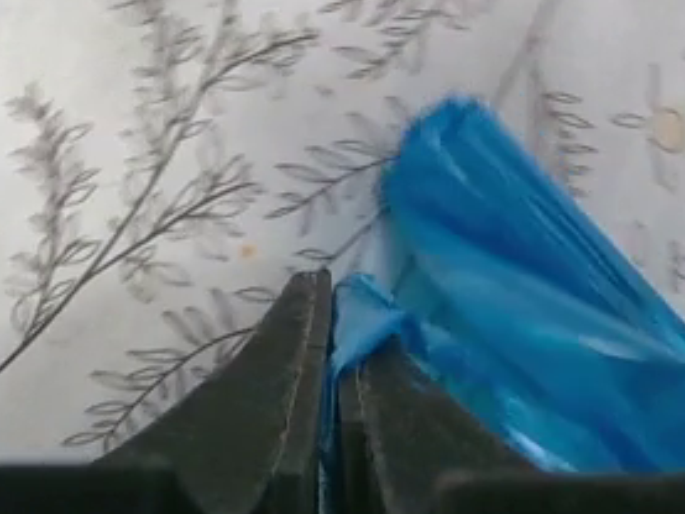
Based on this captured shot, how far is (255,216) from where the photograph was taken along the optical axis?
0.151 metres

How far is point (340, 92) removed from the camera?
0.159m

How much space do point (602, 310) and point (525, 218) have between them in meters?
0.019

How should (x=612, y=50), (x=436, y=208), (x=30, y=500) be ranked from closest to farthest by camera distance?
(x=30, y=500)
(x=436, y=208)
(x=612, y=50)

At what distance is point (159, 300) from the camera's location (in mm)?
142

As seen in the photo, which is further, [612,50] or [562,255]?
[612,50]

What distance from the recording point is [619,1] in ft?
0.629

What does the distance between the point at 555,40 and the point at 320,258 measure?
2.61 inches

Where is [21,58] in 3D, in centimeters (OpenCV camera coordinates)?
(-4.5, -2.8, 13.4)

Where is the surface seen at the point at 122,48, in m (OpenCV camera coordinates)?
(-0.032, -0.031, 0.141)

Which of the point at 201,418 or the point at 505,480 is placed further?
the point at 201,418

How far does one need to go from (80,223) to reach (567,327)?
0.074 m

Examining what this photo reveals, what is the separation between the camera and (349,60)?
160 millimetres

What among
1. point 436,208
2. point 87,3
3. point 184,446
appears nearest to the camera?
point 184,446

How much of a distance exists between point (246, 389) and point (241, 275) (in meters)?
0.052

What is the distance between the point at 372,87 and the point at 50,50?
0.175 feet

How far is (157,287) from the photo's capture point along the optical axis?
0.142m

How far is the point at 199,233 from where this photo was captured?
0.146 metres

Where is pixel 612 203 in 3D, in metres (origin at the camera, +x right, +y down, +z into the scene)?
(0.052, -0.010, 0.188)

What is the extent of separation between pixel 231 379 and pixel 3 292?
0.047 metres

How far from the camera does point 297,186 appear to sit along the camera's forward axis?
15.5 centimetres

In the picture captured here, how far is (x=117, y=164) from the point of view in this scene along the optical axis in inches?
5.52

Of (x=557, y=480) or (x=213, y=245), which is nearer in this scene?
(x=557, y=480)
